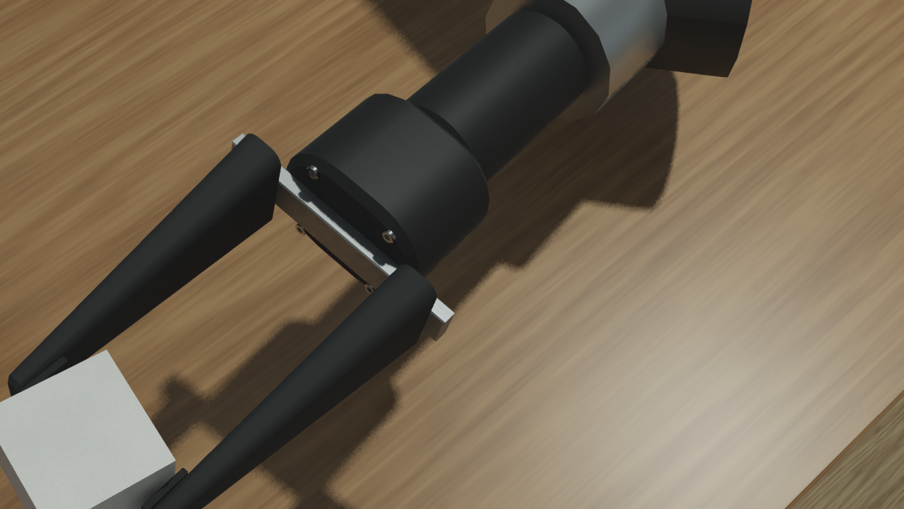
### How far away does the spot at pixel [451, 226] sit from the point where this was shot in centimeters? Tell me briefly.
The depth is 38.8 centimeters.

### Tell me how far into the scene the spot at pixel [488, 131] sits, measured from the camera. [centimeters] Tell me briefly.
That's 40.7 centimeters.

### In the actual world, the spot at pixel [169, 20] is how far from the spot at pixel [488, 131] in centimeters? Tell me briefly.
It's about 24.9 centimeters.

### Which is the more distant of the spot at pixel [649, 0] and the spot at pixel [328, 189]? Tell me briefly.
The spot at pixel [649, 0] is further away.

